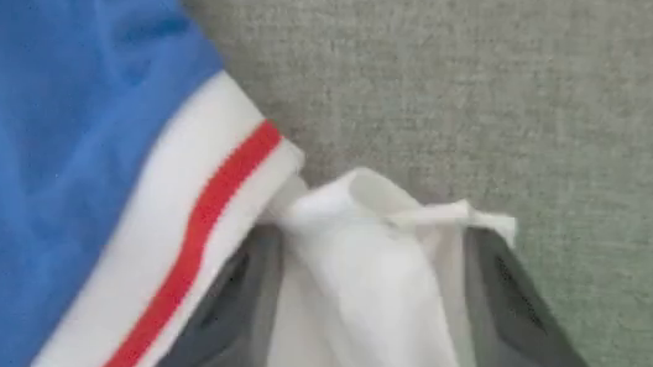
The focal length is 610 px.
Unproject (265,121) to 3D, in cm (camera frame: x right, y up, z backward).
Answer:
(-1.0, 1.0, -10.1)

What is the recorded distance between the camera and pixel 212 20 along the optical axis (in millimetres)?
111

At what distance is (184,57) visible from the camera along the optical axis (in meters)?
0.101

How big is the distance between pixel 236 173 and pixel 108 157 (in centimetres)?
2.1

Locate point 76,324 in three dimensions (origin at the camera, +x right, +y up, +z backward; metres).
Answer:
(-0.039, -0.022, -0.098)

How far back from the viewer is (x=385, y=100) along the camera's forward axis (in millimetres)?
106

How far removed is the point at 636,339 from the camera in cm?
9.9

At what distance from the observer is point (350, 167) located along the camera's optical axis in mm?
107

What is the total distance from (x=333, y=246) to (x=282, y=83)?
0.032 metres

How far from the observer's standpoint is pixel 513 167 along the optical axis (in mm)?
103

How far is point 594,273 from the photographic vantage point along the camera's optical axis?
0.101 metres

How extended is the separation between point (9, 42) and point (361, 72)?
0.190ft

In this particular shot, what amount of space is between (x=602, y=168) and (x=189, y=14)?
0.077 metres

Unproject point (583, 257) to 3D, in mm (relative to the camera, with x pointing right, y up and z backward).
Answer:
(44, -13, -101)

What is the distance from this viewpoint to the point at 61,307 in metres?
0.098

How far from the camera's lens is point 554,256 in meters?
0.102

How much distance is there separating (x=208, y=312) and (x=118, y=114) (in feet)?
0.126
